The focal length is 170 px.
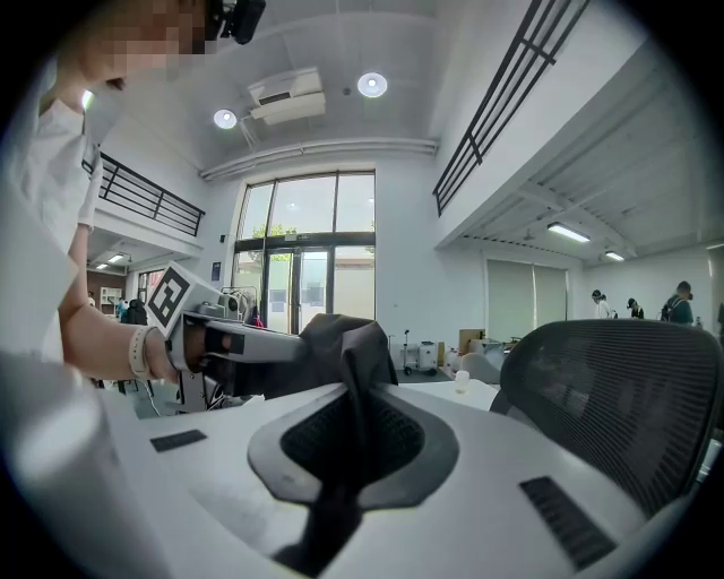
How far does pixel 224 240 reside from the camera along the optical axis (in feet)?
10.705

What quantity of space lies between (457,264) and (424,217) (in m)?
1.142

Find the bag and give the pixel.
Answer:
[345,340]

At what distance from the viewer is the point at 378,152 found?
10.420ft

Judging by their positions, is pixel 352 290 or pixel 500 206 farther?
pixel 352 290

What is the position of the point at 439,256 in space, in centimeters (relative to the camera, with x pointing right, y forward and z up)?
(148.9, 312.7, 78.4)

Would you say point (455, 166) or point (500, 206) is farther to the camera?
point (455, 166)

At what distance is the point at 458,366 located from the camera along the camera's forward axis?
7.667 feet

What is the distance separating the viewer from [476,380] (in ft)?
2.730

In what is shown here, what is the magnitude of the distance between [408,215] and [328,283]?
2.145 meters

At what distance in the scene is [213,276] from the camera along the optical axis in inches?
127.28

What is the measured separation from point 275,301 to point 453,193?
4029mm

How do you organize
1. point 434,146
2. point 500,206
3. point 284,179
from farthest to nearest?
point 284,179
point 434,146
point 500,206

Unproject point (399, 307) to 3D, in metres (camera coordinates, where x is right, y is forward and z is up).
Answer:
(0.683, 3.132, -0.202)

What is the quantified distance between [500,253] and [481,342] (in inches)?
77.78

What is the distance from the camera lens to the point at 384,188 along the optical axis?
3280mm

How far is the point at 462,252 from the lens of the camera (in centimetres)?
310.3

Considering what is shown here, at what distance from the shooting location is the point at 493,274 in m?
3.067
